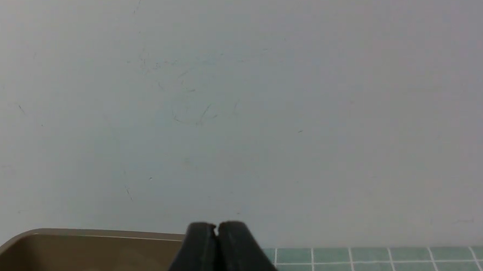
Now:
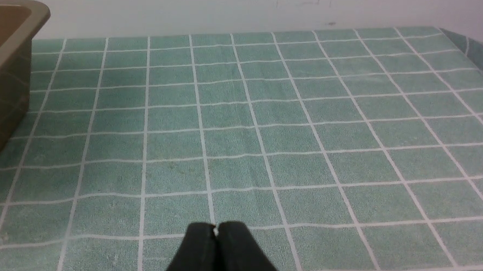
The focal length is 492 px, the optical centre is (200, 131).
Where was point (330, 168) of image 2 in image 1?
out of view
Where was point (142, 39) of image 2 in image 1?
[306, 251]
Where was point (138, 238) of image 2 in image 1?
out of view
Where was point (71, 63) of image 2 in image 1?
out of view
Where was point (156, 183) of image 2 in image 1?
out of view
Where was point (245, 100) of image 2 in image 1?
out of view
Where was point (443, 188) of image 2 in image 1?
out of view
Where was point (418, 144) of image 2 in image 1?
out of view
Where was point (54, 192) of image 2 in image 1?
out of view
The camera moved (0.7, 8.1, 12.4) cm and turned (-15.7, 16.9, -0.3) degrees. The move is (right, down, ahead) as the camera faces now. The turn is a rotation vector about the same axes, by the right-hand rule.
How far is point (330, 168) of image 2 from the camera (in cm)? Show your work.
Match in image 1: out of view, so can't triangulate
Estimated depth: about 37.8 cm
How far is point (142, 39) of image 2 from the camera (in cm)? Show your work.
Match in image 1: (306, 251)
Lens distortion: small
Without the rotation = (306, 251) rotated by (15.7, -16.9, 0.3) degrees = (157, 112)
Disparity in y = 112 - 39 = 73 px
Pixels from centre = 112 - 131 = -19 px
Depth = (focal length * move down - pixels from centre * move ahead) / disparity = (492 * 8.1 - (-19) * 12.4) / 73 = (3985.2 - (-235.6)) / 73 = 4220.8 / 73 = 57.8 cm
